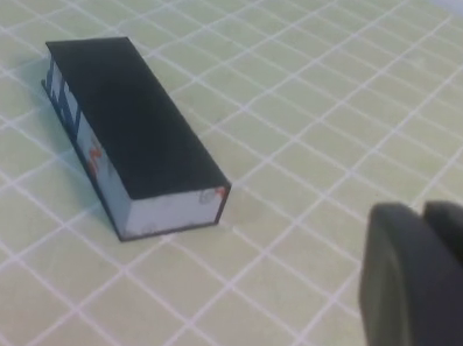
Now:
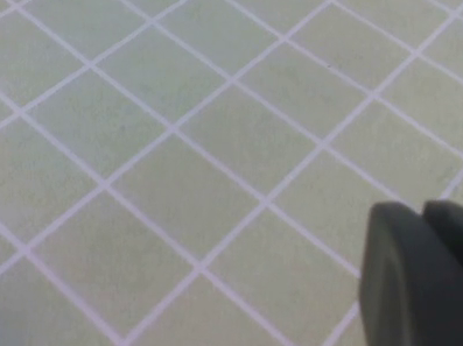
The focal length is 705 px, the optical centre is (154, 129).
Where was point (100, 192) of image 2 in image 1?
out of view
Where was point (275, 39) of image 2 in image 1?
[182, 324]
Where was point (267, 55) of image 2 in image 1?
[174, 341]
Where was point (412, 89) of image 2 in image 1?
out of view
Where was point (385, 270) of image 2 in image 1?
on the gripper
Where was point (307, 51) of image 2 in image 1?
[208, 337]
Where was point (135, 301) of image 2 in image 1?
out of view
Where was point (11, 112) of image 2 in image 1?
out of view
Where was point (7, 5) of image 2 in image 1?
out of view
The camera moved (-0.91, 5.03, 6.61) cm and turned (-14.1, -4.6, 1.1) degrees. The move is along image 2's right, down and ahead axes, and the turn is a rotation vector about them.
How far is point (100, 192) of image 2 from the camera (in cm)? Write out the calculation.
In image 1: out of view, so can't triangulate
Depth by eye ≈ 26.2 cm
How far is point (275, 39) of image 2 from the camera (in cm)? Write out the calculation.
In image 1: (182, 324)
Lens distortion: small
Without the rotation = (182, 324) rotated by (14.1, 4.6, -1.1) degrees = (239, 145)
Disparity in y = 145 − 39 = 106 px
Pixels from centre = 145 − 129 = 16 px
Depth = (focal length × move down − pixels from centre × move ahead) / disparity = (705 × 5.03 − 16 × 6.61) / 106 = (3546.15 − 105.76) / 106 = 3440.39 / 106 = 32.5 cm
